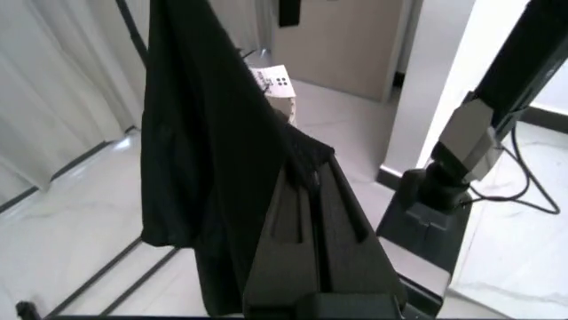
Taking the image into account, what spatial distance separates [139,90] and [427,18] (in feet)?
4.653

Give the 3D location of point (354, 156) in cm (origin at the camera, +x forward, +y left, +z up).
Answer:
(139.3, -34.7, 2.7)

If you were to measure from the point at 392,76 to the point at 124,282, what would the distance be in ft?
5.151

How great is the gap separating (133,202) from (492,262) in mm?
1422

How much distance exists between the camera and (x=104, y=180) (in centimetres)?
141.0

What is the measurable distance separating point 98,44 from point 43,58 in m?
0.227

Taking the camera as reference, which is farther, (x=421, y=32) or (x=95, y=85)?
(x=95, y=85)

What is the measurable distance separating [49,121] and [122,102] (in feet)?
1.073

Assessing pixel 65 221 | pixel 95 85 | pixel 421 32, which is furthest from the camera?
pixel 95 85

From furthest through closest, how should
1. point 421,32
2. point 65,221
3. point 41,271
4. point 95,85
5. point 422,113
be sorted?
point 95,85 > point 65,221 > point 41,271 > point 422,113 > point 421,32

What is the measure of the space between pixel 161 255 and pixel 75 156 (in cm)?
81.1

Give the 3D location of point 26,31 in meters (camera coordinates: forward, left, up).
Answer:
(1.160, 1.044, 0.530)

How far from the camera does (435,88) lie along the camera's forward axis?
854mm

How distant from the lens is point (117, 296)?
3.326ft

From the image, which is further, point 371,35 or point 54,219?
point 371,35

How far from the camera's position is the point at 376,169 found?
1.325 m

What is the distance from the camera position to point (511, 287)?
0.888 metres

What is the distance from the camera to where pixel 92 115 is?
146.6 centimetres

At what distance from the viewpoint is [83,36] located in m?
1.268

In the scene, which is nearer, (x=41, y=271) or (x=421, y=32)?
(x=421, y=32)

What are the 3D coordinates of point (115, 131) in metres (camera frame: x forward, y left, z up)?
(1.546, 0.902, 0.165)

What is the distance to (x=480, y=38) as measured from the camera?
0.829 m

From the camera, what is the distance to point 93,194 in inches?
53.20
